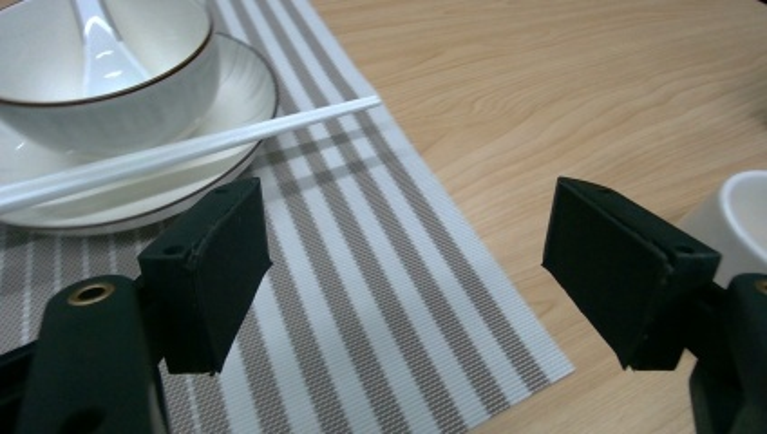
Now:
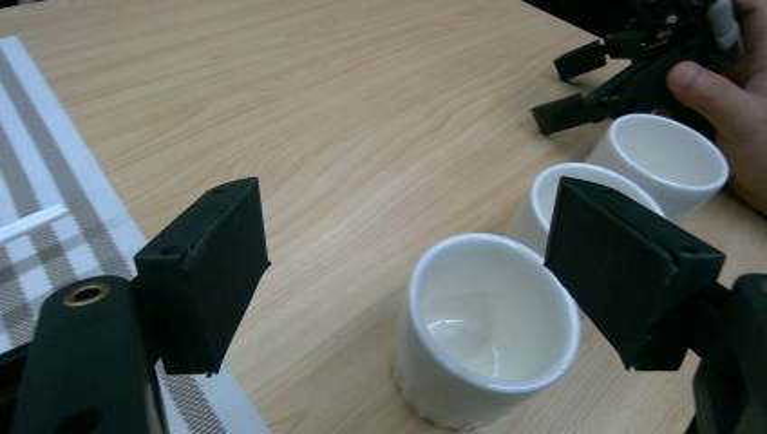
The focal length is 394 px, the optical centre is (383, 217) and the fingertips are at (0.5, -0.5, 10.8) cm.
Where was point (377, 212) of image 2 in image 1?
[607, 163]
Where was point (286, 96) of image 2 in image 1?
[514, 53]
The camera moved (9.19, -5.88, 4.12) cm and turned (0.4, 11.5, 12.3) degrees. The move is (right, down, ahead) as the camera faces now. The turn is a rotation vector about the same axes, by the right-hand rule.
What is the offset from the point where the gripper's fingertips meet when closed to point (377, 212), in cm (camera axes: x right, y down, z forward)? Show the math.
Match in image 1: (607, 163)
Lens distortion: small
With the camera's turn undone = (607, 163) rotated by (-0.4, -11.5, -12.3) degrees = (498, 136)
Parallax in x = 498 - 377 = 121 px
Pixels from centre = 498 - 383 = 115 px
Depth = (focal length * move right - pixels from centre * move ahead) / parallax = (394 * 9.19 - 115 * 4.12) / 121 = (3620.86 - 473.8) / 121 = 3147.06 / 121 = 26.0 cm
Right of the camera = (x - centre x) * depth / focal length = (377 - 383) * 26.0 / 394 = -0.4 cm
Down from the camera = (y - centre y) * depth / focal length = (212 - 217) * 26.0 / 394 = -0.3 cm
Offset = (right, down, depth) - fingertips = (-0.4, -0.3, 26.0) - (0.5, -0.5, 10.8) = (-0.9, 0.2, 15.2) cm
Is that point where the fingertips would close? no
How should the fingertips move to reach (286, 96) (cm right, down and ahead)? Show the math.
Match in image 1: (514, 53)
Lens distortion: small
With the camera's turn undone = (514, 53) rotated by (-0.4, -11.5, -12.3) degrees = (395, 47)
Parallax in x = 395 - 286 = 109 px
Pixels from centre = 395 - 383 = 12 px
Depth = (focal length * move right - pixels from centre * move ahead) / parallax = (394 * 9.19 - 12 * 4.12) / 109 = (3620.86 - 49.44) / 109 = 3571.42 / 109 = 32.8 cm
Right of the camera = (x - centre x) * depth / focal length = (286 - 383) * 32.8 / 394 = -8.1 cm
Down from the camera = (y - centre y) * depth / focal length = (96 - 217) * 32.8 / 394 = -10.1 cm
Offset = (right, down, depth) - fingertips = (-8.1, -10.1, 32.8) - (0.5, -0.5, 10.8) = (-8.6, -9.6, 22.0) cm
Is that point where the fingertips would close? no
